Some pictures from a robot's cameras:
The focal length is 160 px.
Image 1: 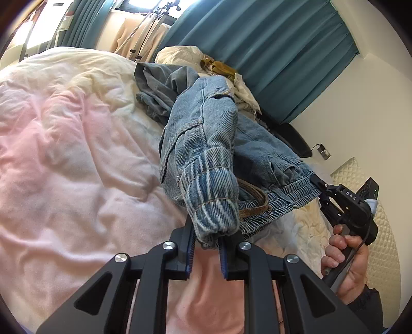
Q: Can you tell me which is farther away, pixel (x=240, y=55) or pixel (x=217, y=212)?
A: My answer is pixel (x=240, y=55).
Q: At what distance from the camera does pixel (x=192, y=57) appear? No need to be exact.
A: Approximately 0.89 m.
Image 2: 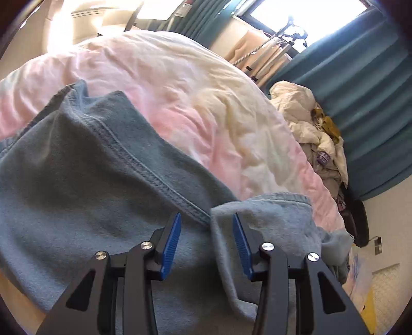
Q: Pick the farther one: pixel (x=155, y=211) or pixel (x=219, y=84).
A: That would be pixel (x=219, y=84).
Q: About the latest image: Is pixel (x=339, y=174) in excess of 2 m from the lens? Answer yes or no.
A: no
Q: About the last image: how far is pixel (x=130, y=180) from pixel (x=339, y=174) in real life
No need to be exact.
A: It comes to 1.20 m.
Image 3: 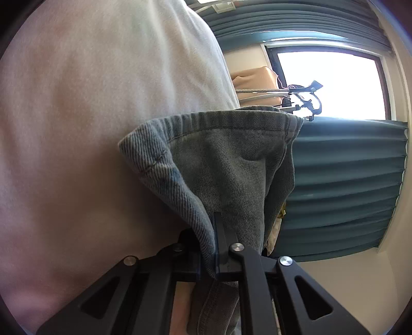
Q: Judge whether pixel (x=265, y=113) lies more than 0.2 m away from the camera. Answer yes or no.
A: no
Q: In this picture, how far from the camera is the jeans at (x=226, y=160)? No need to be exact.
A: Close to 0.12 m.
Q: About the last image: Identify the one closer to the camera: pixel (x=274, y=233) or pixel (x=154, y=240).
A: That's pixel (x=154, y=240).
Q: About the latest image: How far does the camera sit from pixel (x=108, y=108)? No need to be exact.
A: Pixel (x=108, y=108) sits about 0.06 m away.
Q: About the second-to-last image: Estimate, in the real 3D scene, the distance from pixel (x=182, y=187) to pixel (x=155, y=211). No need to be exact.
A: Close to 0.04 m.
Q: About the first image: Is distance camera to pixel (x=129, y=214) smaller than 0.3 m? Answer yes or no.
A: yes
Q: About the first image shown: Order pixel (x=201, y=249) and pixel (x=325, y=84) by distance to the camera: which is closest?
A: Pretty sure it's pixel (x=201, y=249).
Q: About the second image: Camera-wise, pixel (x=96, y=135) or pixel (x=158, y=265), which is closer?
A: It's pixel (x=158, y=265).
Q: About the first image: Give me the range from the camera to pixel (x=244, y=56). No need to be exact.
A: 1.13 m.
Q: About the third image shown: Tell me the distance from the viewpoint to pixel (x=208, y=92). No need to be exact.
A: Roughly 0.14 m.
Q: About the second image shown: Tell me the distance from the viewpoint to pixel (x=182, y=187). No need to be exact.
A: The depth is 0.15 m.
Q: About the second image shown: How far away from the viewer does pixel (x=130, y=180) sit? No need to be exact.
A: That's 0.12 m.
